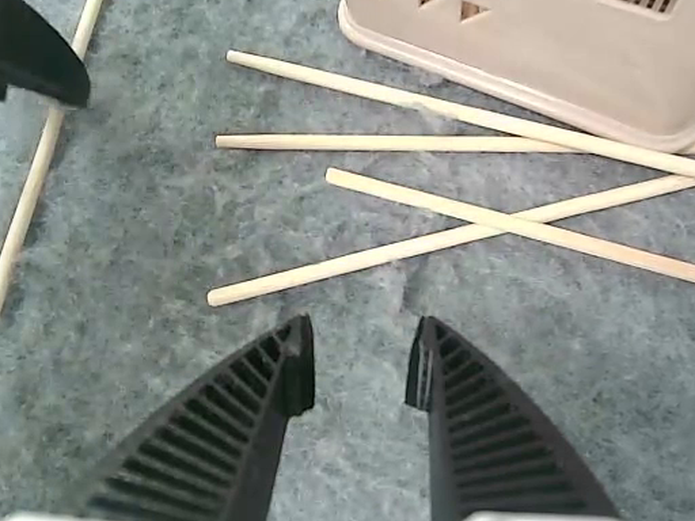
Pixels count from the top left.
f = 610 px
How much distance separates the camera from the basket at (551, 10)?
0.181 meters

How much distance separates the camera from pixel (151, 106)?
0.244 meters

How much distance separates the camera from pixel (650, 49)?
0.174 meters

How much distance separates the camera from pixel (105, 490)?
0.084 meters

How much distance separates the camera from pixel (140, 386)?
0.205 meters

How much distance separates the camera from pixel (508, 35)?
0.201 meters

